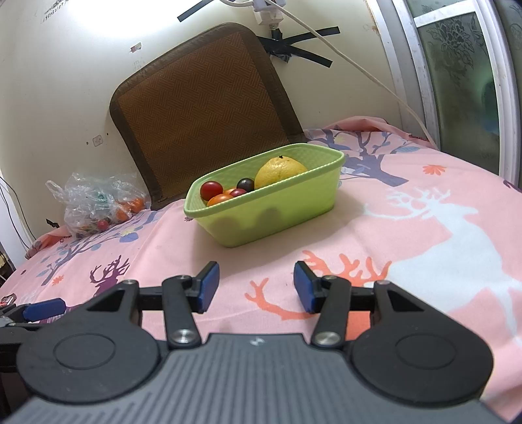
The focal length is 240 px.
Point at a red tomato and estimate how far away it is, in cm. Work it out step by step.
Pixel: (211, 189)
Endpoints: (200, 195), (220, 184)
Apparent size = √((220 - 200)² + (195 - 184)²) = 23 px
Actual size ≈ 2.9 cm
Depth = focal length · actual size / apparent size = 240 · 2.9 / 23 = 30.3 cm
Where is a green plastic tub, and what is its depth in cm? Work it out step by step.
Pixel: (258, 214)
Endpoints: (195, 219), (340, 167)
Apparent size = √((340 - 195)² + (219 - 167)²) = 154 px
Actual size ≈ 14.4 cm
Depth = focal length · actual size / apparent size = 240 · 14.4 / 154 = 22.4 cm
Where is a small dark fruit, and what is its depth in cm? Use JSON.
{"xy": [243, 181], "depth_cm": 29.9}
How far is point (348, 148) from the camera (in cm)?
44.1
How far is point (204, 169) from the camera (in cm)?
53.3
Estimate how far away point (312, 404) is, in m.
0.035
